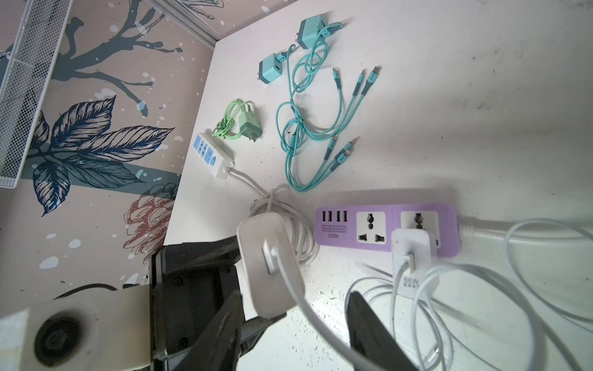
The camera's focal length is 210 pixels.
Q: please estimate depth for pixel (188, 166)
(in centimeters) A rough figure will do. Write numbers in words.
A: sixty-six centimetres
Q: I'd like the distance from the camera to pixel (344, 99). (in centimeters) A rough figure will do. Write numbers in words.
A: thirty-three centimetres
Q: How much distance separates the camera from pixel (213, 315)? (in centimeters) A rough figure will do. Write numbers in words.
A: seventeen centimetres
